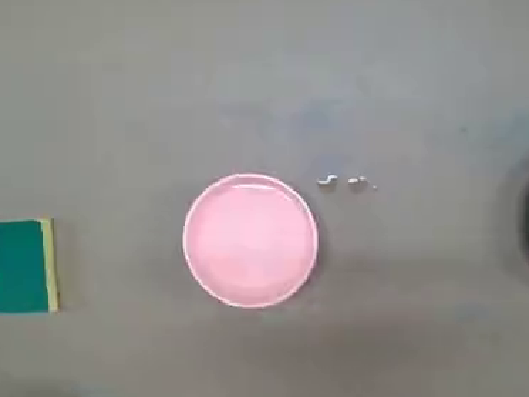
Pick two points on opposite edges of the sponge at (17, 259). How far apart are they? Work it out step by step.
True size ≈ 10.3 cm
Endpoints: (15, 220), (22, 312)
Size in pixels = √((22 - 15)² + (312 - 220)²) = 92 px
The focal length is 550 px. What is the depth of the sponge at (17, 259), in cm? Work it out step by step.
Distance = focal length × true size / size in pixels = 550 × 10.3 / 92 = 61.6 cm
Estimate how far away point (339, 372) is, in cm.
61.8
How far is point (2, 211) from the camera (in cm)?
61.2
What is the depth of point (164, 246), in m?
0.608
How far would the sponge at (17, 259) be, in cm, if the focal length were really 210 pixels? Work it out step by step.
Distance = focal length × true size / size in pixels = 210 × 10.3 / 92 = 23.5 cm
